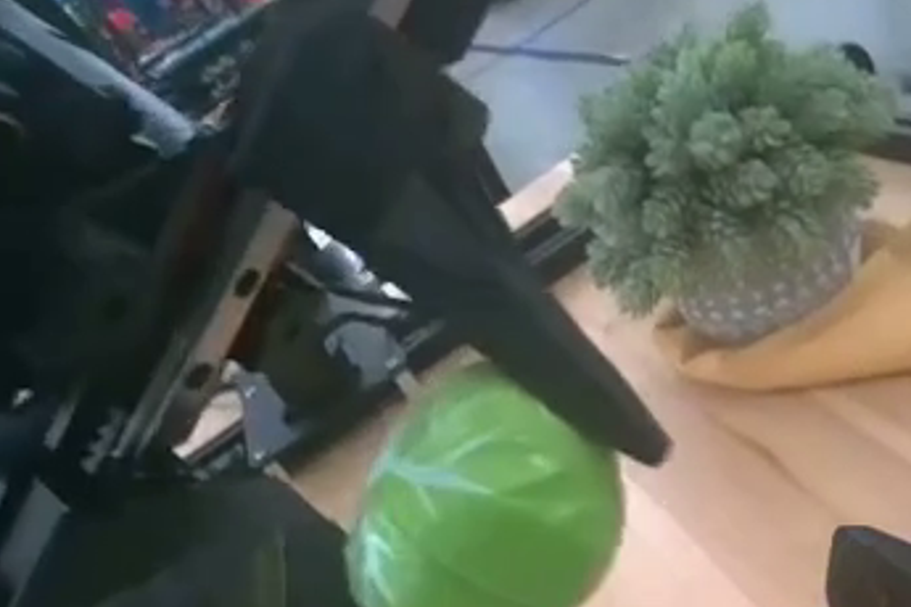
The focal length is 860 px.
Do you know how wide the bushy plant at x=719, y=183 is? Maybe 13.5 centimeters.
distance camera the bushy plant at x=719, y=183 Estimated at 34.6 centimeters.
